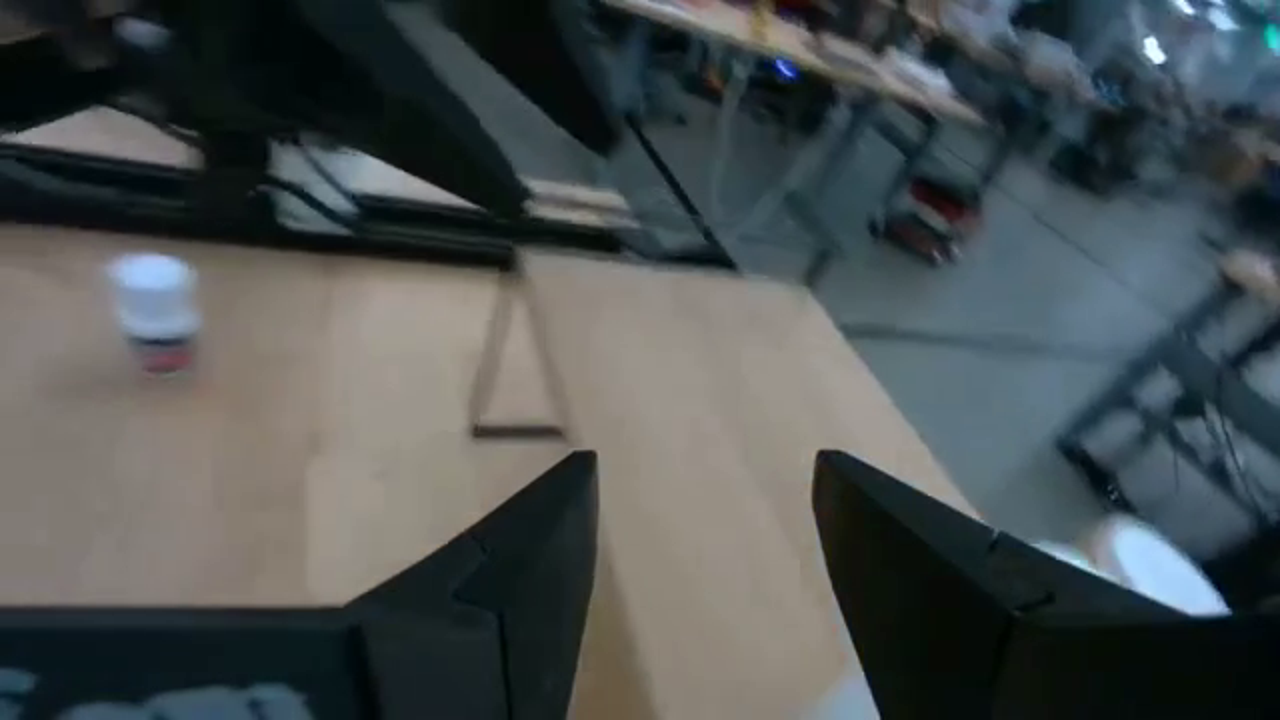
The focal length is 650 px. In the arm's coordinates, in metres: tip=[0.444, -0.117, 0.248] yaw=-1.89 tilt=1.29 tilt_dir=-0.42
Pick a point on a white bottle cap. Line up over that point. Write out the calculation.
White bottle cap: pixel (153, 279)
Spot straight below the gripper: below the image
Error right in the image ~ -0.233 m
Error up in the image ~ 0.228 m
Image right, in the arm's axes = (cos(yaw), sin(yaw)) = (cos(-1.89), sin(-1.89)) = (-0.314, -0.949)
Image up, in the arm's axes = (-sin(yaw), cos(yaw)) = (0.949, -0.314)
Move = error right * image right + error up * image up = -0.233 * (-0.314, -0.949) + 0.228 * (0.949, -0.314) = (0.290, 0.150) m
New position = tip + move = (0.444, -0.117) + (0.290, 0.150) = (0.734, 0.033) m
Length of the move = sqrt(0.290**2 + 0.150**2) = 0.326 m
Already lined up (within 0.02 m)? 0.326 >= 0.02, so no
